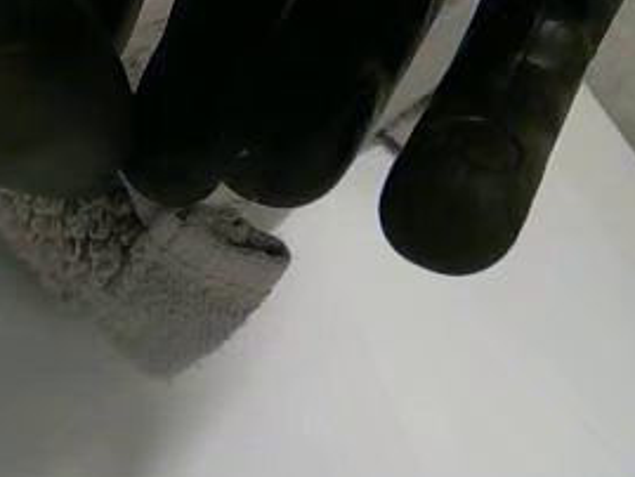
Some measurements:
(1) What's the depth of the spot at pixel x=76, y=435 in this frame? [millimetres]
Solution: 173
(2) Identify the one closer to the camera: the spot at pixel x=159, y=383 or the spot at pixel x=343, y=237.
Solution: spot at pixel x=159, y=383
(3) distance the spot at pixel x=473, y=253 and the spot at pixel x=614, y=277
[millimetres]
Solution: 372
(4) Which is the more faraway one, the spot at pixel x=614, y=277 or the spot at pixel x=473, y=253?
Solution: spot at pixel x=614, y=277
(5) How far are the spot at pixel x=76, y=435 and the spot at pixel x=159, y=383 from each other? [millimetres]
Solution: 28
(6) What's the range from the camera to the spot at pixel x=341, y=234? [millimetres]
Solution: 292
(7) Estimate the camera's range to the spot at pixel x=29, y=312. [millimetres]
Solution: 180
